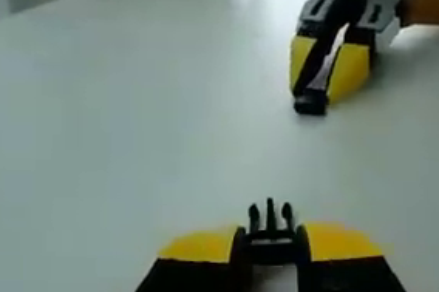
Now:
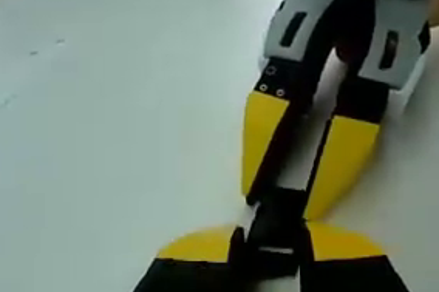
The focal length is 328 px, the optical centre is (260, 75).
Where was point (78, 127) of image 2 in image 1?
[39, 87]
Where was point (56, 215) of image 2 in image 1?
[7, 123]
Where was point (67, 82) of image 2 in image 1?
[44, 66]
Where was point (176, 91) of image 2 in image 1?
[102, 71]
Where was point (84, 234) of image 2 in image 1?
[16, 130]
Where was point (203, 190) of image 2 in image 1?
[82, 115]
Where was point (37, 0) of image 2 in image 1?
[48, 15]
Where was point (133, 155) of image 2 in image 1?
[60, 100]
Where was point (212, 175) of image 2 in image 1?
[91, 109]
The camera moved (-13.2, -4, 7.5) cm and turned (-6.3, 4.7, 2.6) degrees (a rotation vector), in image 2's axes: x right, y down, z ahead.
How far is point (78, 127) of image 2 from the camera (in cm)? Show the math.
In image 1: (39, 87)
Lens distortion: too large to triangulate
Depth by eye ≈ 18.8 cm
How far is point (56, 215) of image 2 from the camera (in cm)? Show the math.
In image 1: (7, 123)
Lens distortion: too large to triangulate
Depth by eye ≈ 12.8 cm
